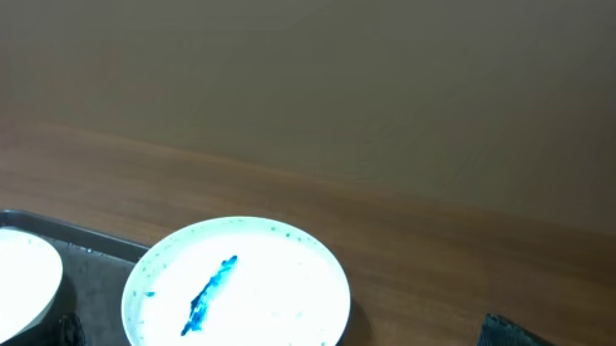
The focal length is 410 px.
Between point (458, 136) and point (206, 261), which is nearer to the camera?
point (206, 261)

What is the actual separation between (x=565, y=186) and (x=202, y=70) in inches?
21.48

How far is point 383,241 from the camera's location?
0.49 m

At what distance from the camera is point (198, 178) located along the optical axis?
586 mm

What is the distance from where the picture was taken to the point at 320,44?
0.57 m

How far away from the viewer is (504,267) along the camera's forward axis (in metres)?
0.47

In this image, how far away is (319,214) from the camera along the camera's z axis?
0.53 meters

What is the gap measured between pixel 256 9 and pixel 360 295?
0.41 m

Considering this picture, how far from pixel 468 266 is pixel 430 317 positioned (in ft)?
0.38

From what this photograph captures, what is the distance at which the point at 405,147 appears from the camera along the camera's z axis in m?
0.60

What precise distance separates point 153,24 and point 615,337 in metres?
0.68

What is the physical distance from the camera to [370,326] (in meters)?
0.36

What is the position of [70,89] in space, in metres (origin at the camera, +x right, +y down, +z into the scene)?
(-0.419, -0.148, 0.693)

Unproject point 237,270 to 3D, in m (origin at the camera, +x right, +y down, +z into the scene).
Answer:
(-0.066, 0.090, 0.373)

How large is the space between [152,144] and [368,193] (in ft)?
1.23

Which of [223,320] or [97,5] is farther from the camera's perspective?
[97,5]

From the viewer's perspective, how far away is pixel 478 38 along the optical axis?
52.9cm

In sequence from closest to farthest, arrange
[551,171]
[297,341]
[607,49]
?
[297,341]
[607,49]
[551,171]

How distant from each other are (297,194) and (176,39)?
0.30m

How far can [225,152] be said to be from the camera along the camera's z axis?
0.67 metres

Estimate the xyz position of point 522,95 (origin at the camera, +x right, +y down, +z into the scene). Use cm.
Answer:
(27.5, -9.9, 54.3)

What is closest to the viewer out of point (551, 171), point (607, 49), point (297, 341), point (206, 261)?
point (297, 341)

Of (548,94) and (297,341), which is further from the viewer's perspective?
(548,94)
